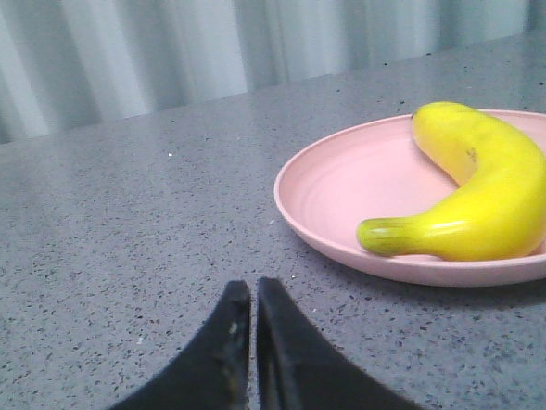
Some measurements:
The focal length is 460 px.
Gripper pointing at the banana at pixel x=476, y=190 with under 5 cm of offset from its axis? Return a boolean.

False

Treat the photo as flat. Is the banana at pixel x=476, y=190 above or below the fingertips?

Above

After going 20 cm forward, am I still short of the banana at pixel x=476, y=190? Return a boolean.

False

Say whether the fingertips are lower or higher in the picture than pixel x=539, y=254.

Lower

